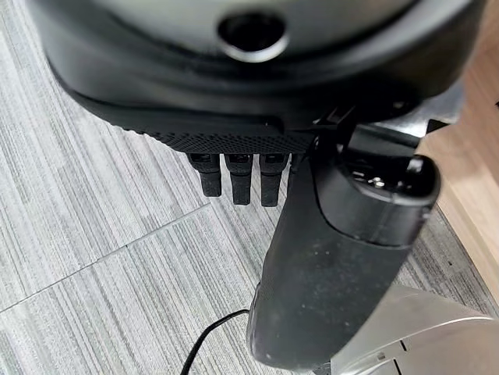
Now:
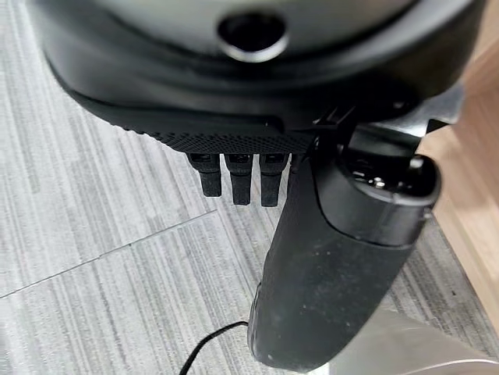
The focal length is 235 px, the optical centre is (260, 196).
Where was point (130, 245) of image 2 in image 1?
[127, 246]
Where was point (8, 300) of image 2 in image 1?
[13, 311]
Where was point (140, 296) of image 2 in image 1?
[142, 295]
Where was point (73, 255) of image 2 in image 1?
[71, 262]
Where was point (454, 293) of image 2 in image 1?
[450, 263]
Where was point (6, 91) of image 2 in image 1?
out of view
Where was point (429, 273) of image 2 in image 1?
[426, 247]
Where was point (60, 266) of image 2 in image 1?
[60, 274]
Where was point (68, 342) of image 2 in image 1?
[76, 346]
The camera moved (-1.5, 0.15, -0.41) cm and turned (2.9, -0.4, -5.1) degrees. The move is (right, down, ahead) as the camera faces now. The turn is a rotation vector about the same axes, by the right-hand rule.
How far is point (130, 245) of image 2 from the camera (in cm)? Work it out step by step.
Same point in image 1: (127, 246)
Lens distortion: small
Corrected for the turn = (127, 246) rotated by (-2.9, 0.4, 5.1) degrees = (123, 246)
Shift in x = 123 - 130 = -7 px, too small to triangulate
Depth ≈ 57.7 cm
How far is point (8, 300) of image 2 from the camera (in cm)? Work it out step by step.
Same point in image 1: (13, 311)
Lens distortion: too large to triangulate
Depth ≈ 54.8 cm
